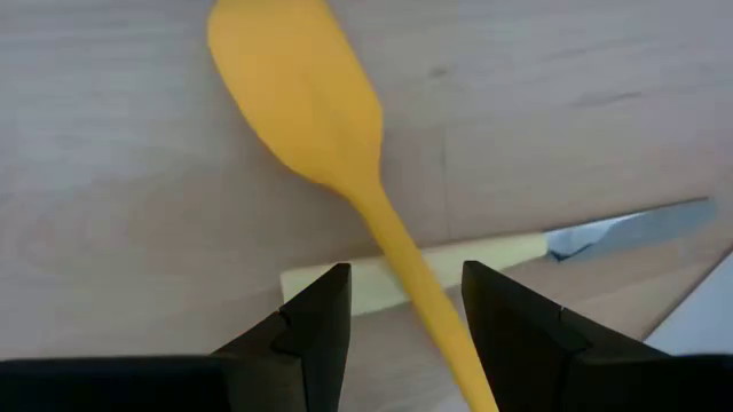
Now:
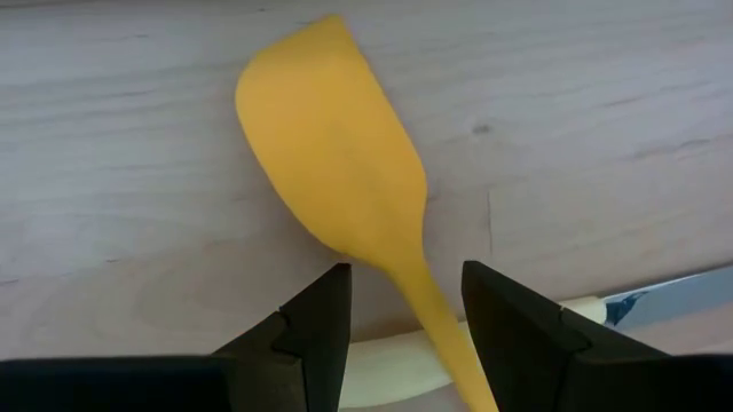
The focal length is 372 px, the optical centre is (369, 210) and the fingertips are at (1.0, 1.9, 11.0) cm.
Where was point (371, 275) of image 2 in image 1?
[334, 200]
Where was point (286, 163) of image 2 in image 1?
[258, 101]
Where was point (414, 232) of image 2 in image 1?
[372, 163]
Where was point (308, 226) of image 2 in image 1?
[280, 156]
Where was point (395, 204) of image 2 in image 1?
[355, 139]
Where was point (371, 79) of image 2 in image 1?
[335, 27]
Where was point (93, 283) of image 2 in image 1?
[80, 202]
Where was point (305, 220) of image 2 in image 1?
[277, 151]
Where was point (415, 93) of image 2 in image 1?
[376, 36]
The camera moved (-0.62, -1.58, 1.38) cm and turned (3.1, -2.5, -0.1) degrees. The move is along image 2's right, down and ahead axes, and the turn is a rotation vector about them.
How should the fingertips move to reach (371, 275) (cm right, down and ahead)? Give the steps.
Same point in image 1: (334, 200)
Lens distortion: small
Corrected for the turn = (334, 200) rotated by (-3.1, 2.5, 0.1) degrees = (350, 220)
Parallax in y = 220 - 275 = -55 px
Pixels from centre = 220 - 210 = 10 px
Depth = (focal length * move down - pixels from centre * move ahead) / parallax = (372 * (-1.58) - 10 * 1.38) / (-55) = (-587.76 - 13.8) / (-55) = -601.56 / (-55) = 10.9 cm
Right of the camera = (x - centre x) * depth / focal length = (371 - 369) * 10.9 / 372 = 0.1 cm
Down from the camera = (y - centre y) * depth / focal length = (275 - 210) * 10.9 / 372 = 1.9 cm
Offset = (right, down, depth) - fingertips = (0.1, 1.9, 10.9) - (1.0, 1.9, 11.0) = (-0.9, 0.0, -0.1) cm
Would the fingertips close on that exact spot? yes
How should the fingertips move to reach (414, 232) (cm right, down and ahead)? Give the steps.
Same point in image 1: (372, 163)
Lens distortion: small
Corrected for the turn = (372, 163) rotated by (-3.1, 2.5, 0.1) degrees = (388, 183)
Parallax in y = 183 - 232 = -49 px
Pixels from centre = 183 - 210 = -27 px
Depth = (focal length * move down - pixels from centre * move ahead) / parallax = (372 * (-1.58) - (-27) * 1.38) / (-49) = (-587.76 - (-37.26)) / (-49) = -550.5 / (-49) = 11.2 cm
Right of the camera = (x - centre x) * depth / focal length = (414 - 369) * 11.2 / 372 = 1.4 cm
Down from the camera = (y - centre y) * depth / focal length = (232 - 210) * 11.2 / 372 = 0.7 cm
Offset = (right, down, depth) - fingertips = (1.4, 0.7, 11.2) - (1.0, 1.9, 11.0) = (0.4, -1.2, 0.2) cm
Would the fingertips close on that exact spot? maybe
